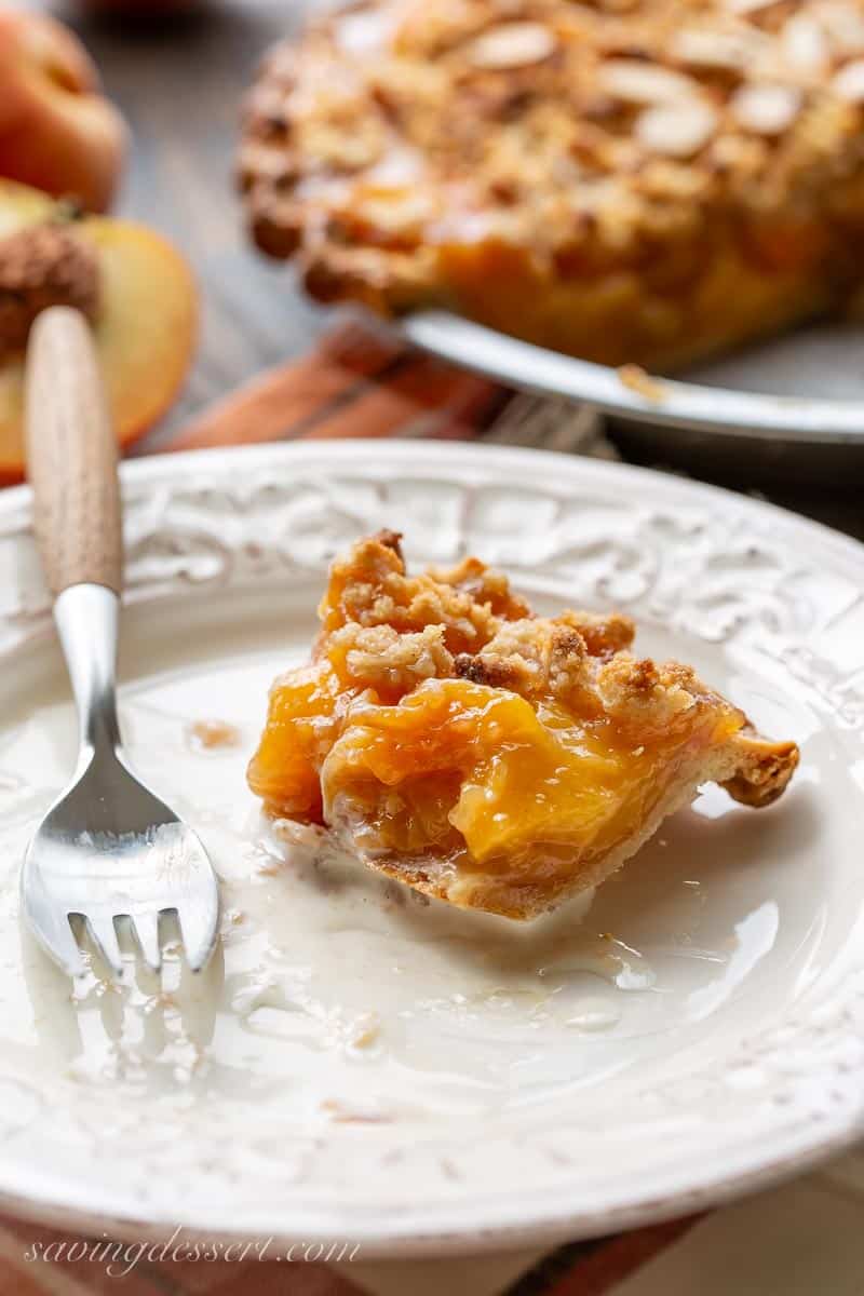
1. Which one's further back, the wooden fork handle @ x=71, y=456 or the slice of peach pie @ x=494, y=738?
the wooden fork handle
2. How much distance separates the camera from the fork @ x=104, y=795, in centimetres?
about 33.6 cm
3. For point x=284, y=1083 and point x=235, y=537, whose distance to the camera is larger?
point x=235, y=537
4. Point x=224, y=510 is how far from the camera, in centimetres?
about 39.8 cm
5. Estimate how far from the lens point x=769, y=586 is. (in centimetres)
about 37.7 cm
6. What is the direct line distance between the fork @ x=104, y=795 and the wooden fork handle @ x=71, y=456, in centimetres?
about 7.3 cm
